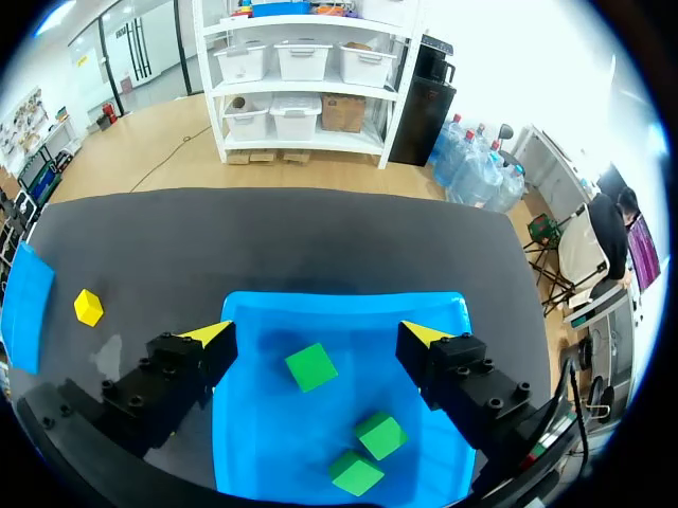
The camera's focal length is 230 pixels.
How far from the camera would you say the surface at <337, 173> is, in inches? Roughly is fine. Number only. 55
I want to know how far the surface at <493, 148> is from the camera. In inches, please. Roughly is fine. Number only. 44
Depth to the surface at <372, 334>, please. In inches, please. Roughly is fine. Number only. 8
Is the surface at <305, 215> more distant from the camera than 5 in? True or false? true
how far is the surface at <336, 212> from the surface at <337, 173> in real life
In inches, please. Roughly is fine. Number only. 48
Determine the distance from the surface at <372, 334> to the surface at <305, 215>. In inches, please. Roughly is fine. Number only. 6
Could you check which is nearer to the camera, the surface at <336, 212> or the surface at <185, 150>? surface at <336, 212>
